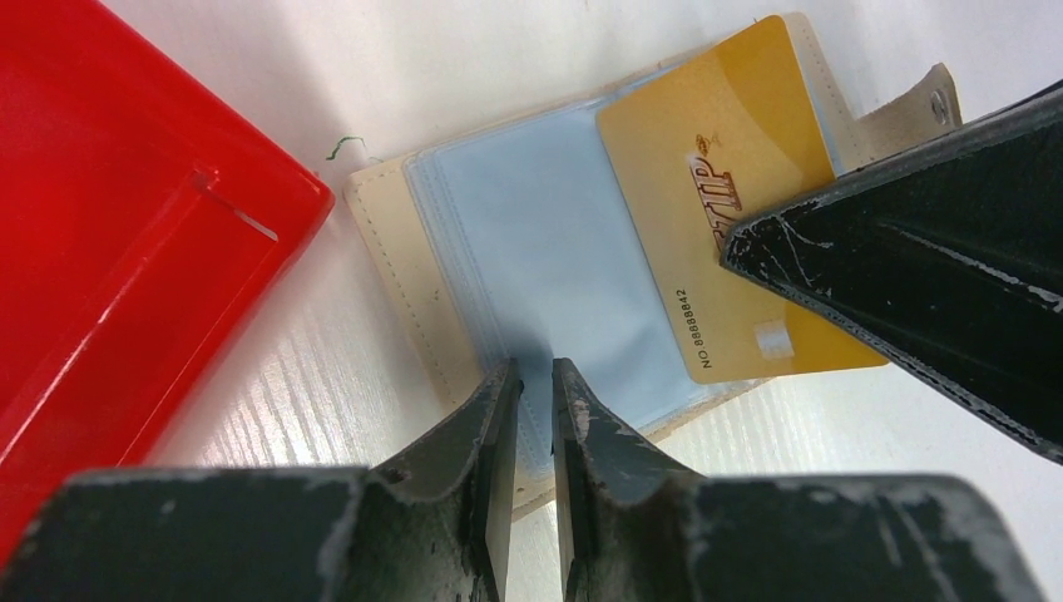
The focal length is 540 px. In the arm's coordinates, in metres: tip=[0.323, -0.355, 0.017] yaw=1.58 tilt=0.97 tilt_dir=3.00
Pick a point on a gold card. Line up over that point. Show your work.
Gold card: pixel (710, 134)
Where the gripper would land: (527, 368)
Error right in the picture ≈ 0.040 m
Error up in the picture ≈ 0.059 m
Picture right, in the arm's axes = (cos(yaw), sin(yaw)) = (cos(1.58), sin(1.58)) = (-0.009, 1.000)
Picture up, in the arm's axes = (-sin(yaw), cos(yaw)) = (-1.000, -0.009)
Move = error right * picture right + error up * picture up = 0.040 * (-0.009, 1.000) + 0.059 * (-1.000, -0.009) = (-0.059, 0.039) m
New position = tip + move = (0.323, -0.355) + (-0.059, 0.039) = (0.264, -0.316) m
Length of the move = sqrt((-0.059)^2 + 0.039^2) = 0.071 m
Lined up already (within 0.02 m)? 0.071 >= 0.02, so no
